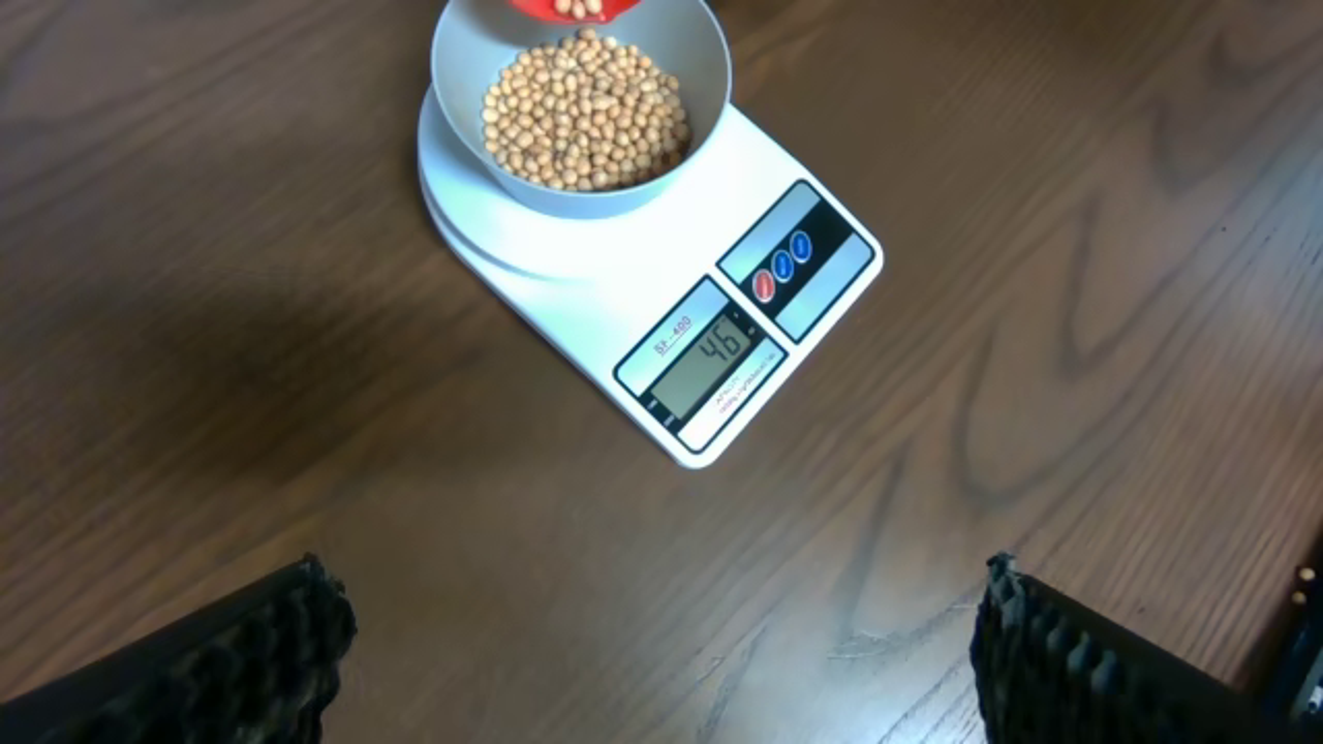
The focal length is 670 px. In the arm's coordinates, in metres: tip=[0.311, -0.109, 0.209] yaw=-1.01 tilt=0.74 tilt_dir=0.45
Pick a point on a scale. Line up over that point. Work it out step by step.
Scale: at (619, 290)
Spot straight below the gripper: (612, 579)
Gap right in the picture ≈ -0.003 m
Gap up in the picture ≈ 0.129 m
Picture right, in the arm's axes = (cos(yaw), sin(yaw)) = (cos(-1.01), sin(-1.01)) = (0.532, -0.847)
Picture up, in the arm's axes = (-sin(yaw), cos(yaw)) = (0.847, 0.532)
Move = gap right · picture right + gap up · picture up = -0.003 · (0.532, -0.847) + 0.129 · (0.847, 0.532) = (0.108, 0.071) m
New position = tip + move = (0.311, -0.109) + (0.108, 0.071) = (0.419, -0.038) m
Distance to move = √(0.108² + 0.071²) = 0.129 m
Lined up already (within 0.02 m)? 0.129 ≥ 0.02, so no
